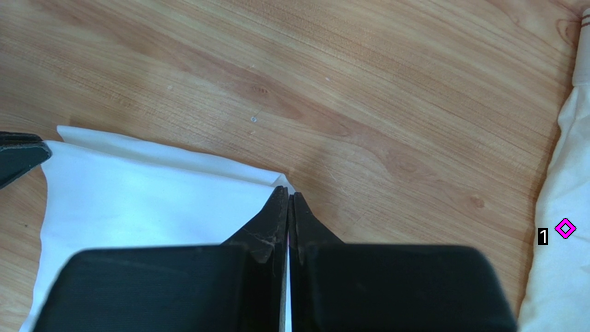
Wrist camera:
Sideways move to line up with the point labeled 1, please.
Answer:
right: 14.8cm
